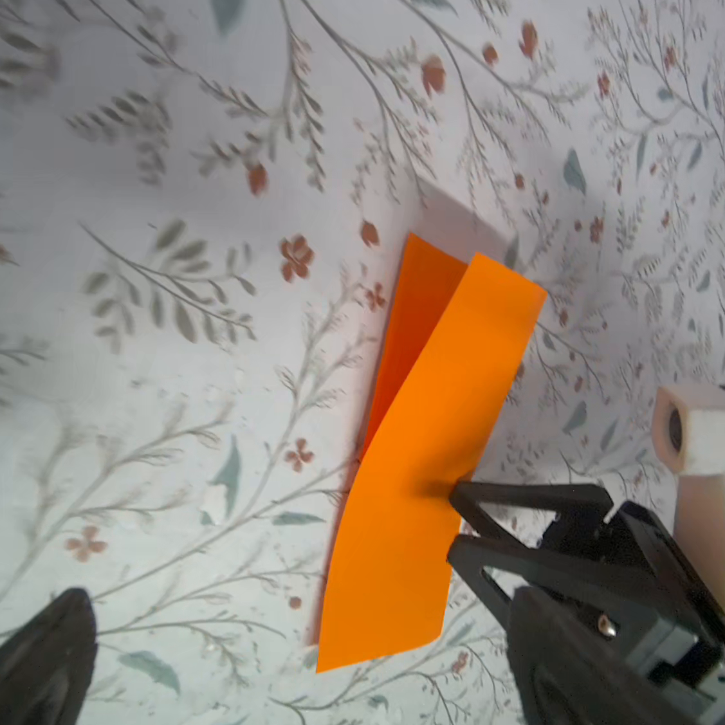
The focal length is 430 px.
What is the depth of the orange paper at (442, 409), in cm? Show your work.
True size ≈ 21.0 cm
Opposite edges: (383, 655), (479, 256)
Apparent size = sqrt((479 - 383)^2 + (655 - 256)^2) = 410 px
Depth = focal length * true size / apparent size = 430 * 21.0 / 410 = 22.0 cm
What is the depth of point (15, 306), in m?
0.128
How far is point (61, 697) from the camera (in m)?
0.082
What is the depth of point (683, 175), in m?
0.348
